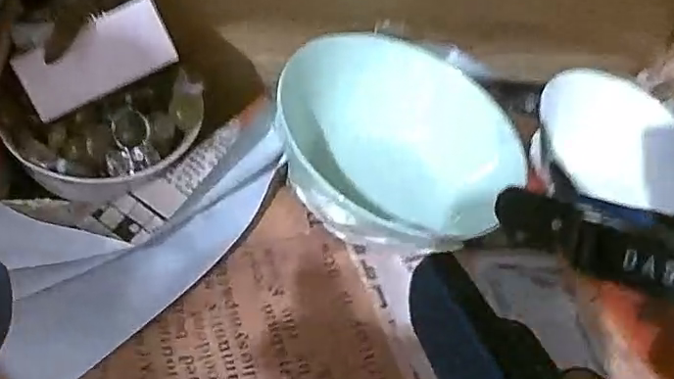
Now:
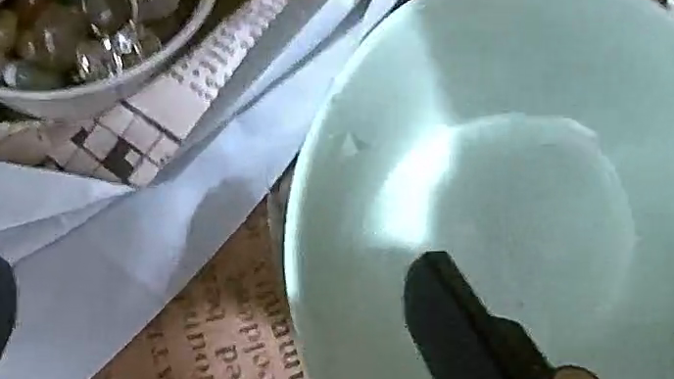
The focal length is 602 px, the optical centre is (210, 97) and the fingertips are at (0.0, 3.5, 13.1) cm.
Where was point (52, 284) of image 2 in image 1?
[70, 304]
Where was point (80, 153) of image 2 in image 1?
[97, 224]
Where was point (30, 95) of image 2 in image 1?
[72, 179]
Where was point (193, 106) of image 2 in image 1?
[176, 199]
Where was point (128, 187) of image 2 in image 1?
[130, 245]
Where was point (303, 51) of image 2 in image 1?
[247, 174]
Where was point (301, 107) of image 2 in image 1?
[242, 211]
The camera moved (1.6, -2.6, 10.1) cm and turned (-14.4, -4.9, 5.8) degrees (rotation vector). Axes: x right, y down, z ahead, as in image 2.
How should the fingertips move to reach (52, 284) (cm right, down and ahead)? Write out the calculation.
Match in image 1: (70, 304)
Lens distortion: noticeable, but triangulation still works here
Without the rotation = (70, 304) rotated by (14.4, 4.9, -5.8) degrees = (142, 153)
Parallax in y = 153 - 284 = -131 px
Pixels from centre = 153 - 97 = 56 px
Depth = (focal length * move down - pixels from centre * move ahead) / parallax = (602 * (-2.6) - 56 * 10.1) / (-131) = (-1565.2 - 565.6) / (-131) = -2130.8 / (-131) = 16.3 cm
Right of the camera: about -4.6 cm
Down from the camera: about 5.4 cm
From the fingertips = (right, down, depth) - fingertips = (-4.6, 5.4, 16.3) - (0.0, 3.5, 13.1) = (-4.6, 1.9, 3.2) cm
Between the fingers? no
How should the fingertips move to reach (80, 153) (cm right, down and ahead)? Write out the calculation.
Match in image 1: (97, 224)
Lens distortion: small
Without the rotation = (97, 224) rotated by (14.4, 4.9, -5.8) degrees = (157, 78)
Parallax in x = 157 - 80 = 77 px
Pixels from centre = 157 - 210 = -53 px
Depth = (focal length * move right - pixels from centre * move ahead) / parallax = (602 * 1.6 - (-53) * 10.1) / 77 = (963.2 - (-535.3)) / 77 = 1498.5 / 77 = 19.5 cm
Right of the camera = (x - centre x) * depth / focal length = (80 - 210) * 19.5 / 602 = -4.2 cm
Down from the camera = (y - centre y) * depth / focal length = (153 - 97) * 19.5 / 602 = 1.8 cm
From the fingertips = (right, down, depth) - fingertips = (-4.2, 1.8, 19.5) - (0.0, 3.5, 13.1) = (-4.2, -1.7, 6.4) cm
Between the fingers? no
